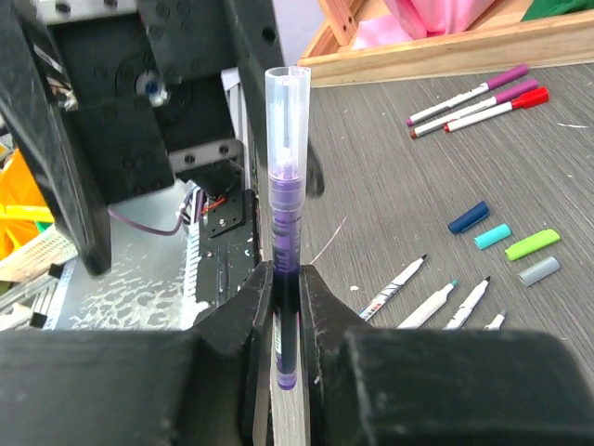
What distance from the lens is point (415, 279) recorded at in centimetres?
36.3

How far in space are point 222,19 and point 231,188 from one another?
424 mm

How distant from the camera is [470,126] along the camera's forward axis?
1.380ft

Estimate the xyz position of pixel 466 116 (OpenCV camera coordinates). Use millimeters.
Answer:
(204, -129, 424)

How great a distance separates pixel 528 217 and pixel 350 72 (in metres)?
0.351

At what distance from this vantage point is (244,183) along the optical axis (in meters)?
0.590

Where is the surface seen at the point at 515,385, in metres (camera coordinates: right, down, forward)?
(0.019, 0.014, 0.031)

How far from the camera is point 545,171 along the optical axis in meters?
0.348

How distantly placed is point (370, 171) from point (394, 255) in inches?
5.08

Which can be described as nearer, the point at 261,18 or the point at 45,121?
the point at 45,121

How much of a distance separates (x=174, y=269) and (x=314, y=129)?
31.3cm

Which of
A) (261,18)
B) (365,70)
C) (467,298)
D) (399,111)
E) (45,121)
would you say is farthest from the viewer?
(365,70)

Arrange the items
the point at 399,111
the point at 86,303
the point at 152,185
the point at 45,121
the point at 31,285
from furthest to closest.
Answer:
1. the point at 31,285
2. the point at 86,303
3. the point at 399,111
4. the point at 152,185
5. the point at 45,121

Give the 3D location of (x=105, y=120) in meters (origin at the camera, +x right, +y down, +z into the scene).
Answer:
(-0.089, -0.051, 0.173)

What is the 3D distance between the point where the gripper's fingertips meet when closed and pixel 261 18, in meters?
0.116

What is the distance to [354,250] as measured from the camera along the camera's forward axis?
42.0 cm

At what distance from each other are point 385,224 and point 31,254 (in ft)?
2.348

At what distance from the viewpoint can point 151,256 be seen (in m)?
0.633

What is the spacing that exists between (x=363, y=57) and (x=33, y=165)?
1.605 feet

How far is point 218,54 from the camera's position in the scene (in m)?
0.184

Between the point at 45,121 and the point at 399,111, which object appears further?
the point at 399,111

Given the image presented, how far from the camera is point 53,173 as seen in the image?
12.7 centimetres

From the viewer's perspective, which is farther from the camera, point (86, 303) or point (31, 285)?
point (31, 285)

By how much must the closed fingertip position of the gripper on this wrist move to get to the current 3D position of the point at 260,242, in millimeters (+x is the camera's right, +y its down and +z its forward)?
(-42, 3, 364)

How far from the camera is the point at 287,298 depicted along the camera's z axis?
5.14 inches

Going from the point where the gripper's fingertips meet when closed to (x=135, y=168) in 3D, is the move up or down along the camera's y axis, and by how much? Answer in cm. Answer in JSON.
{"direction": "up", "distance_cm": 4.8}

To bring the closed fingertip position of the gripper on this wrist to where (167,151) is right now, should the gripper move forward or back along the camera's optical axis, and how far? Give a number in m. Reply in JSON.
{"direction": "forward", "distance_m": 0.049}
